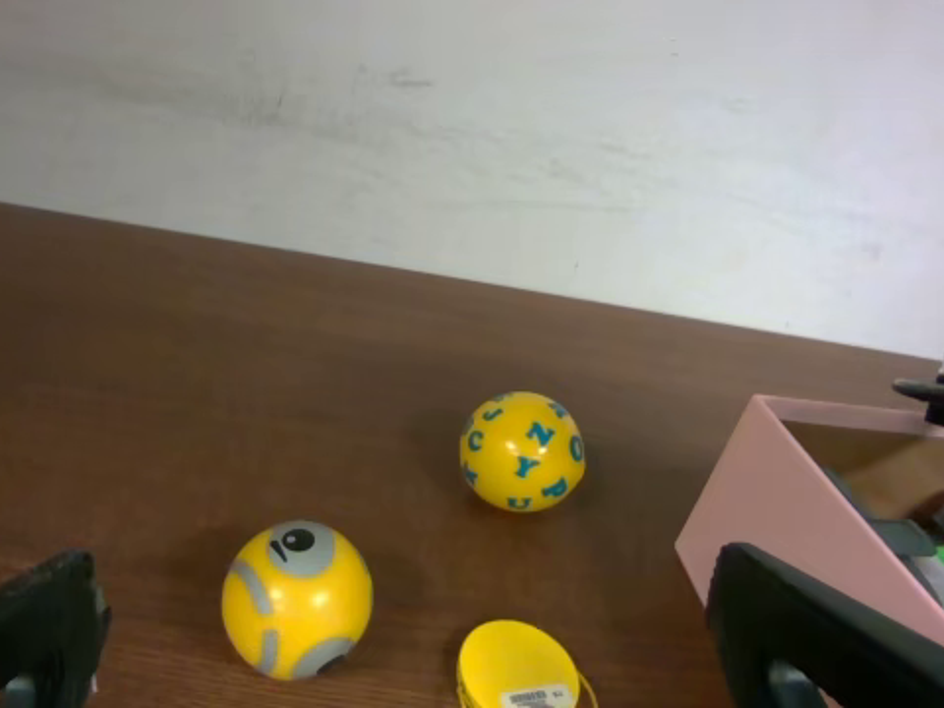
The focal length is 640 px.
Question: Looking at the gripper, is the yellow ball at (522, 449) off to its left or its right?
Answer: right

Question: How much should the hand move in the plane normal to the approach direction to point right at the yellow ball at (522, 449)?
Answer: right: 55 mm / down: 112 mm

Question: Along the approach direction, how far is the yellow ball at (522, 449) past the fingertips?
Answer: approximately 197 mm

